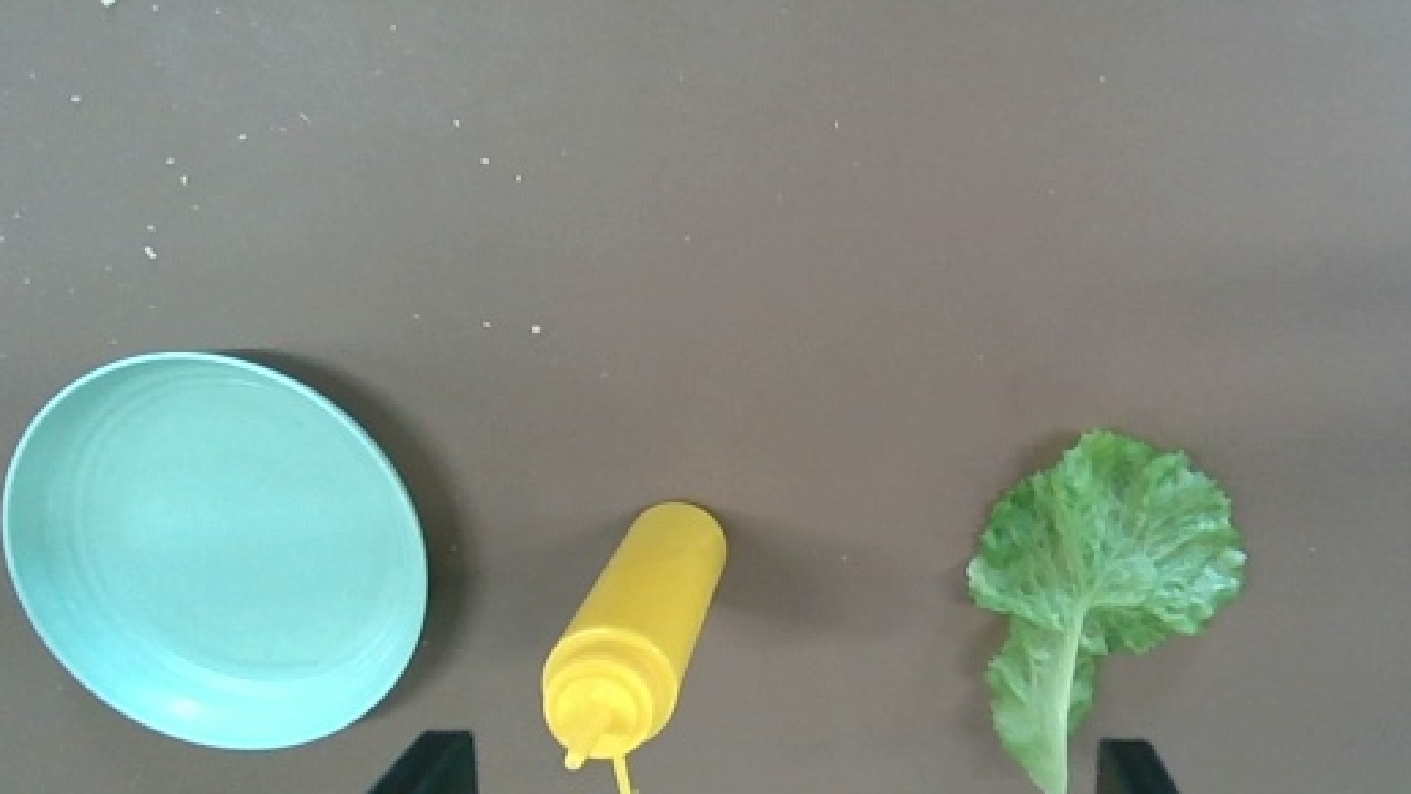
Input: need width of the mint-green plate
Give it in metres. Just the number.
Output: 0.198
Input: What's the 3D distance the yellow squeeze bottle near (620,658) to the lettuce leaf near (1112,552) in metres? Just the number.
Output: 0.229
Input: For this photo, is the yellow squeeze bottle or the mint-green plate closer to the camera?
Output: yellow squeeze bottle
